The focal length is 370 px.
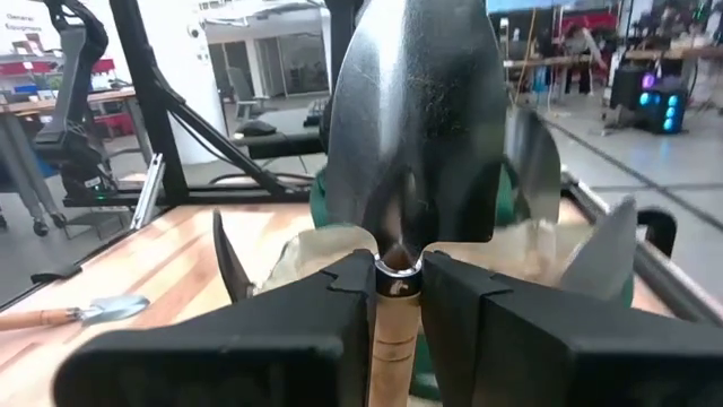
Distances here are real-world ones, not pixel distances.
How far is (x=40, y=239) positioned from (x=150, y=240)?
3103 mm

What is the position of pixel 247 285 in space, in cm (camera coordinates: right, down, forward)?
(-6.0, 4.2, 19.2)

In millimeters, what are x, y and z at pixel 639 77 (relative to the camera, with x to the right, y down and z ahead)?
(2952, -1359, 3879)

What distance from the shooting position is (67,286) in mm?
479

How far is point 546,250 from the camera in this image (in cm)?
22.5

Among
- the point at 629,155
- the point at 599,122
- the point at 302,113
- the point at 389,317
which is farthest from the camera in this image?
the point at 599,122

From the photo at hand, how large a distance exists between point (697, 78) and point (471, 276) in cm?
518.0

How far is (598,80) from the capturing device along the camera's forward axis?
4796 millimetres

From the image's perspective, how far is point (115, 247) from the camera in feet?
1.915

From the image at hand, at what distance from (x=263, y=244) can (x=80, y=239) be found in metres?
2.983

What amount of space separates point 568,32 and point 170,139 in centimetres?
525.5

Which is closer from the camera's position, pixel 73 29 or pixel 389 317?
pixel 389 317

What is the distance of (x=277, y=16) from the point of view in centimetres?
448.5

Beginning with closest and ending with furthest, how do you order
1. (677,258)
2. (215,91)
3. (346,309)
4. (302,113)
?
1. (346,309)
2. (302,113)
3. (677,258)
4. (215,91)

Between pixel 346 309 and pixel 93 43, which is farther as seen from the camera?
pixel 93 43

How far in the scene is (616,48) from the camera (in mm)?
4402

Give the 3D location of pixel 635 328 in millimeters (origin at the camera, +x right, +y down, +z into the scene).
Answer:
(36, 16, 48)

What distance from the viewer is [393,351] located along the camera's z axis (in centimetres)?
10.8

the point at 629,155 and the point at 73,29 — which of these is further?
the point at 629,155

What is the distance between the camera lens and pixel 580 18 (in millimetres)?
4495

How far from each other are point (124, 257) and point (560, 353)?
0.631 metres

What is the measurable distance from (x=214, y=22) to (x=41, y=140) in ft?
14.305

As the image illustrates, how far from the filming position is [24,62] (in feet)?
11.097
